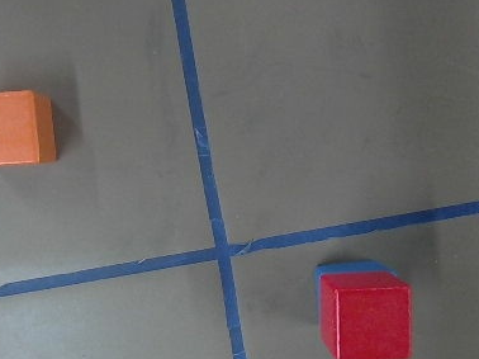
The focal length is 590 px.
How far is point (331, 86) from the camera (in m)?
0.447
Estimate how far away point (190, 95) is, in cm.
44.7
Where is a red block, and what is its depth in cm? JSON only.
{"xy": [365, 308], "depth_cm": 37.6}
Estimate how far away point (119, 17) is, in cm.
43.8
